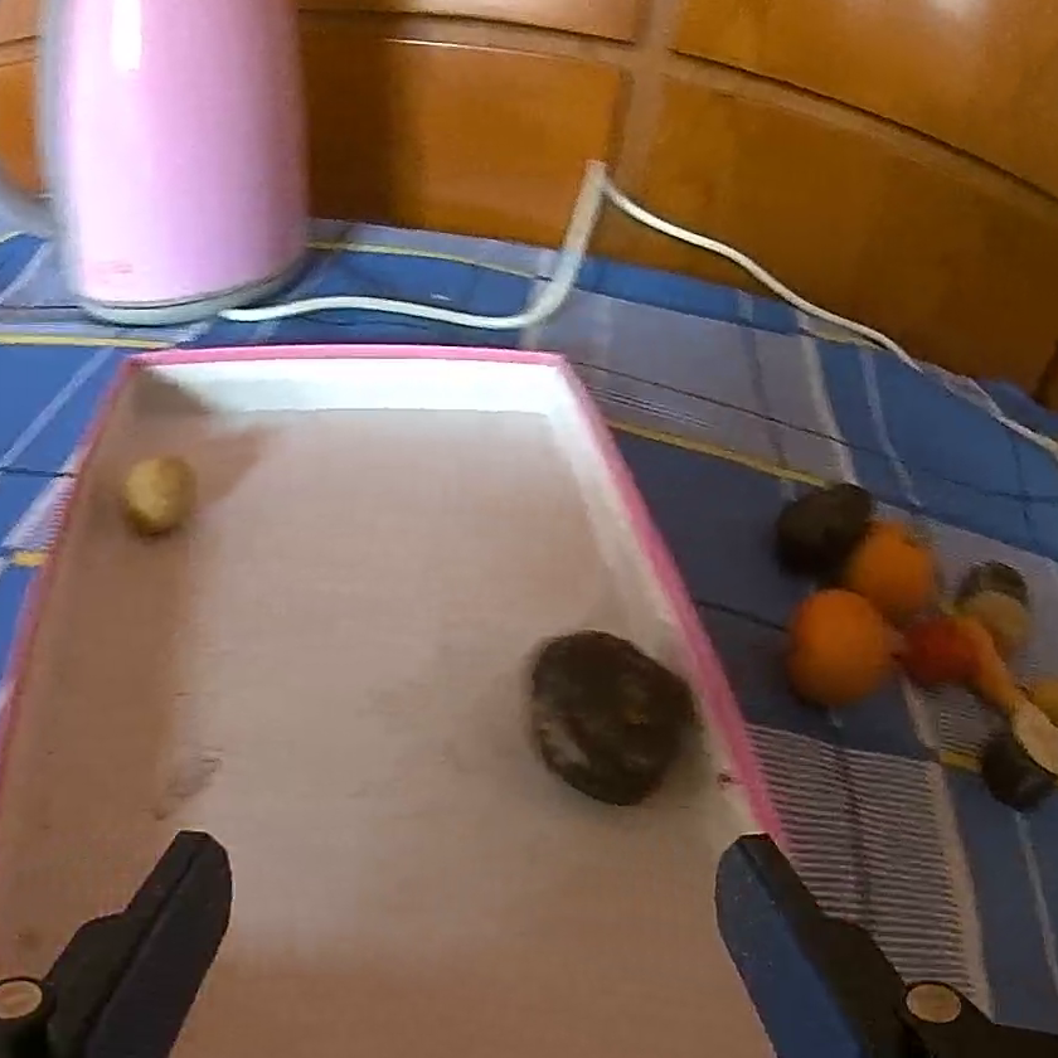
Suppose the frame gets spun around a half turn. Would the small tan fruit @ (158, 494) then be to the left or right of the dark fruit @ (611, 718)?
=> right
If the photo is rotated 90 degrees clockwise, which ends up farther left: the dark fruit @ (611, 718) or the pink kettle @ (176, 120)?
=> the dark fruit
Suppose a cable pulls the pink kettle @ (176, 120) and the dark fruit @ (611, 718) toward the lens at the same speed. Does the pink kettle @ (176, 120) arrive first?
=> no
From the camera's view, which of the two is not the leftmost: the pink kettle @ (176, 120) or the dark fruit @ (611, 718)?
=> the dark fruit
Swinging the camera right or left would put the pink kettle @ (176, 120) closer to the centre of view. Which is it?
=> left
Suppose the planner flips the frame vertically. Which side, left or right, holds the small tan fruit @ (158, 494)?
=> left
